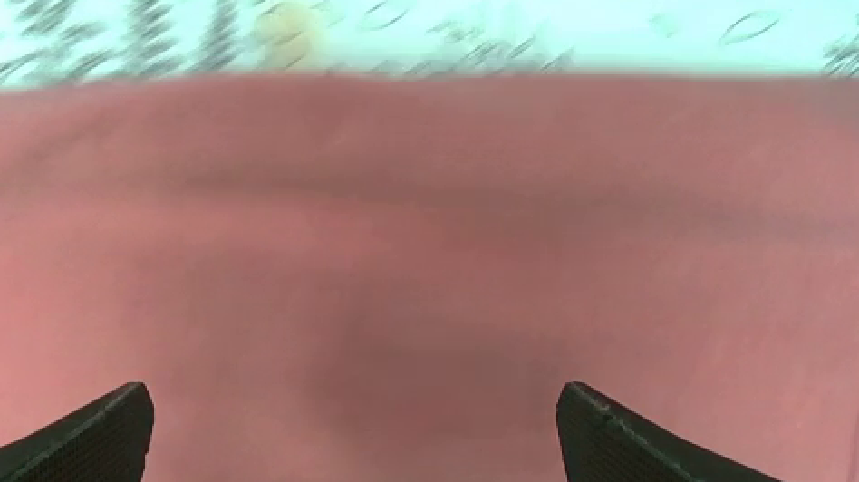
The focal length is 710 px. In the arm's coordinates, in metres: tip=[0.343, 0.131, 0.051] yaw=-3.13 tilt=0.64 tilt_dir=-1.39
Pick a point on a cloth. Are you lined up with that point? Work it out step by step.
Cloth: pixel (356, 279)
Where the gripper would land, going straight down: (372, 348)
Offset right in the image ≈ -0.004 m
Offset up in the image ≈ 0.018 m
Image right, in the arm's axes = (cos(yaw), sin(yaw)) = (cos(-3.13), sin(-3.13)) = (-1.000, -0.012)
Image up, in the arm's axes = (-sin(yaw), cos(yaw)) = (0.012, -1.000)
Move = offset right * image right + offset up * image up = -0.004 * (-1.000, -0.012) + 0.018 * (0.012, -1.000) = (0.004, -0.018) m
Target = tip + move = (0.343, 0.131) + (0.004, -0.018) = (0.347, 0.113) m
Distance to move = sqrt(0.004^2 + (-0.018)^2) = 0.018 m
Lined up (within 0.02 m)? 0.018 < 0.02, so yes
